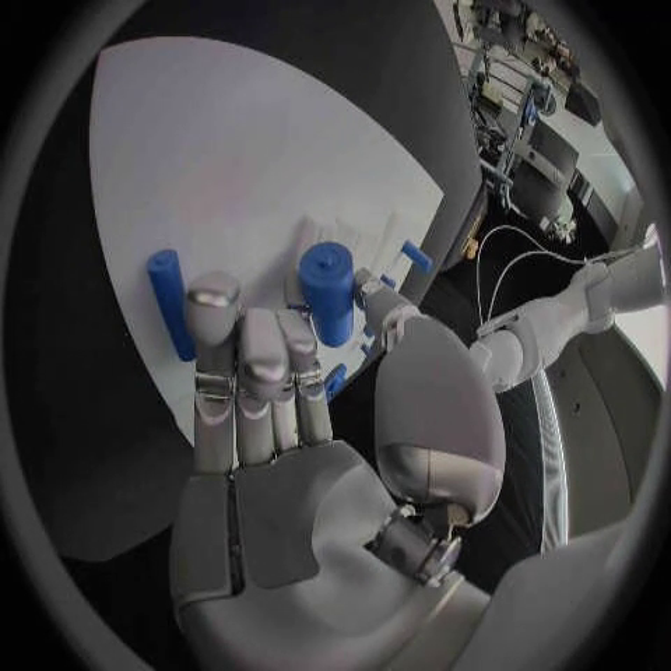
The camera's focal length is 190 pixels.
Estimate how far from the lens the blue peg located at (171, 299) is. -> about 7.6 centimeters
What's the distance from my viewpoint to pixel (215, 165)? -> about 6.3 centimeters
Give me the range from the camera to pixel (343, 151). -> about 10.1 centimeters
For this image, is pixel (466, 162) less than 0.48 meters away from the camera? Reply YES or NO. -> YES
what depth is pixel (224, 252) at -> about 9.1 centimeters
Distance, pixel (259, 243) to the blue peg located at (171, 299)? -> about 5.6 centimeters
